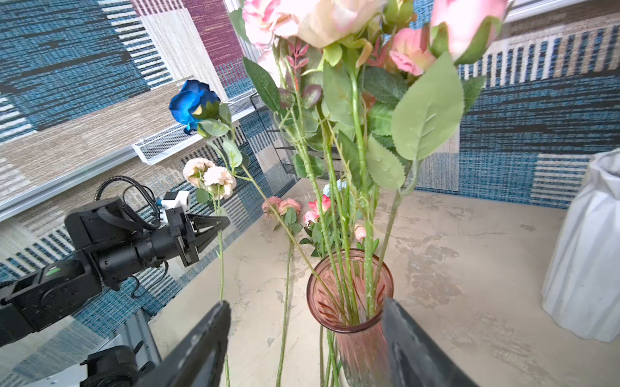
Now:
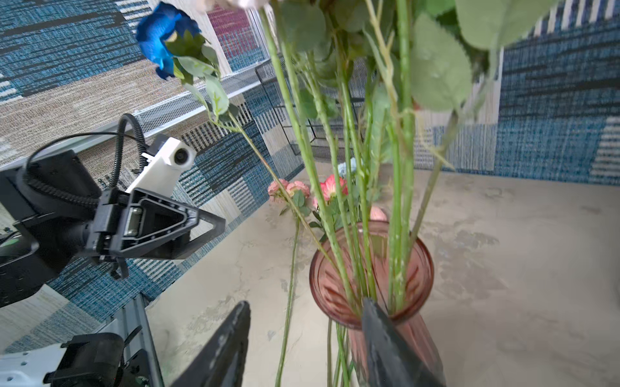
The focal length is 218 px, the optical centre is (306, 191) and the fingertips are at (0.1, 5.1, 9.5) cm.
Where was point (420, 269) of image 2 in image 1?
[385, 287]
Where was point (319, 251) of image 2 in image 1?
[312, 274]
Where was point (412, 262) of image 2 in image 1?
[380, 282]
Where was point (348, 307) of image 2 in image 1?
[336, 316]
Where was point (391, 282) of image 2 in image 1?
[366, 297]
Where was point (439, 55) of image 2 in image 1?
[384, 160]
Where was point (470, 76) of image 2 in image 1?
[403, 173]
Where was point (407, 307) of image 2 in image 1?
[375, 315]
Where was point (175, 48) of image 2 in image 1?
[200, 116]
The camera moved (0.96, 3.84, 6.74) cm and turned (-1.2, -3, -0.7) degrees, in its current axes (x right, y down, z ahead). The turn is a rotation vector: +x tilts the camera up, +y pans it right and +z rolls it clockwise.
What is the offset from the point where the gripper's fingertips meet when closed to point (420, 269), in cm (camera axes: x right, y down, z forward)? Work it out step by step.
Match in image 1: (385, 287)
Lens distortion: small
With the camera's turn undone = (385, 287) rotated by (1.2, 3, 0.7) degrees = (396, 285)
Parallax in x = 396 - 420 = -24 px
Pixels from centre = 396 - 306 = 90 px
Depth = (focal length * move right - pixels from centre * move ahead) / parallax = (218 * 0.96 - 90 * 6.74) / (-24) = (209.28 - 606.6) / (-24) = -397.32 / (-24) = 16.6 cm
Right of the camera ~ 8.7 cm
Down from the camera ~ 5.5 cm
Offset = (right, down, depth) - fingertips = (8.7, 5.5, 16.6) - (0.1, 5.1, 9.5) = (8.6, 0.4, 7.1) cm
Between the fingers? no
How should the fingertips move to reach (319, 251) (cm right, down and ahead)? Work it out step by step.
Match in image 1: (312, 274)
Lens distortion: small, but non-square pixels can throw off triangulation
Depth ~ 21.3 cm
Right of the camera ~ 1.3 cm
Down from the camera ~ 5.4 cm
Offset = (right, down, depth) - fingertips = (1.3, 5.4, 21.3) - (0.1, 5.1, 9.5) = (1.2, 0.3, 11.8) cm
Between the fingers? no
